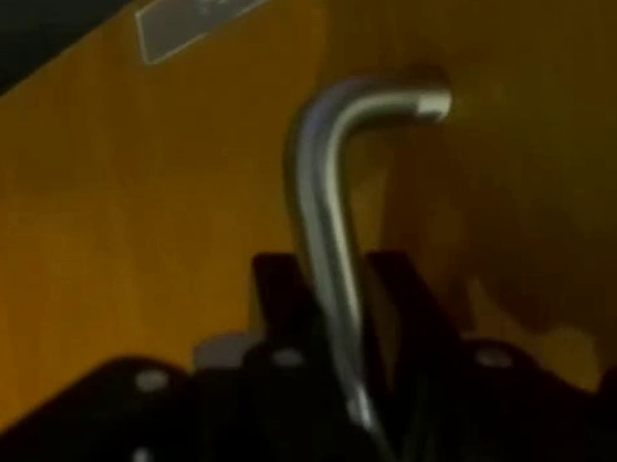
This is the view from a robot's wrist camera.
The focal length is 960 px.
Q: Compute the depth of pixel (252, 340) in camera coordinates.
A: ~14.5 centimetres
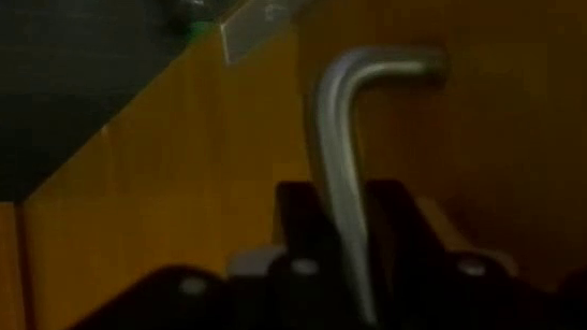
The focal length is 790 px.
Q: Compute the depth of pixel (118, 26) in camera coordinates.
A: ~92.9 centimetres
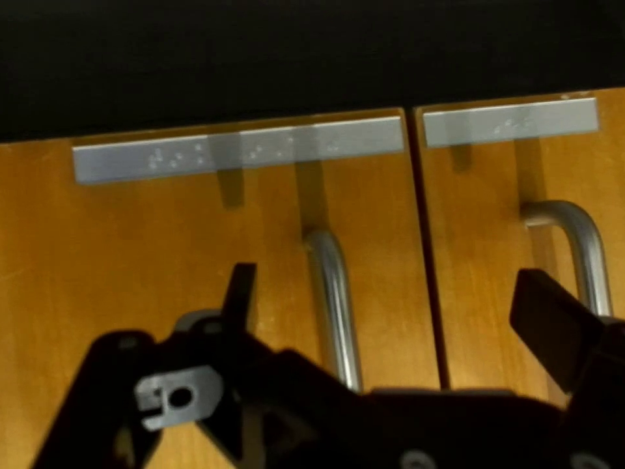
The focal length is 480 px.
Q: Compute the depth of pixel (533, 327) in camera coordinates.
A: ~15.0 centimetres
